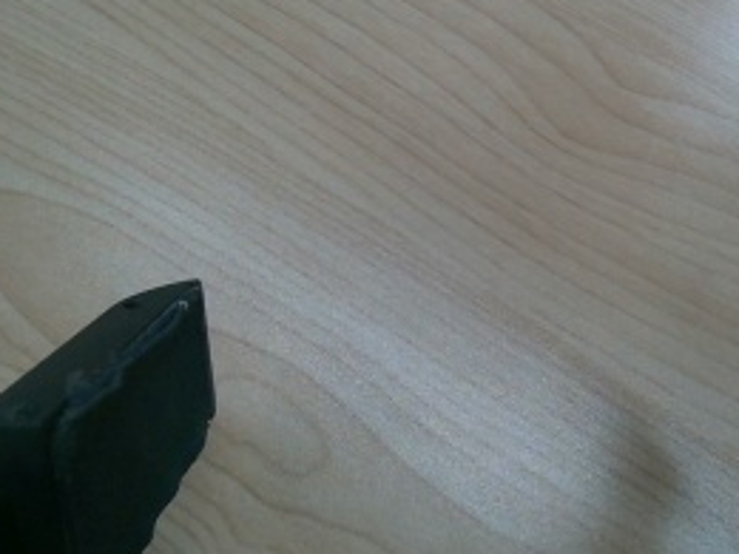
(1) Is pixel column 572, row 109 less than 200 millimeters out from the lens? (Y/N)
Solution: Y
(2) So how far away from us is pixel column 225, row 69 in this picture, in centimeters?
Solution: 15.5 centimeters
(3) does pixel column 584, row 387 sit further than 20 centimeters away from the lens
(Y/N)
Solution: N
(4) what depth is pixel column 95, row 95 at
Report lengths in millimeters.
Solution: 150 millimeters
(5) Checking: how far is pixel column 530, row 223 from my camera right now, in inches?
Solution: 5.3 inches
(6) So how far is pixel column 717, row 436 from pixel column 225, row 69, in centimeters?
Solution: 13.7 centimeters
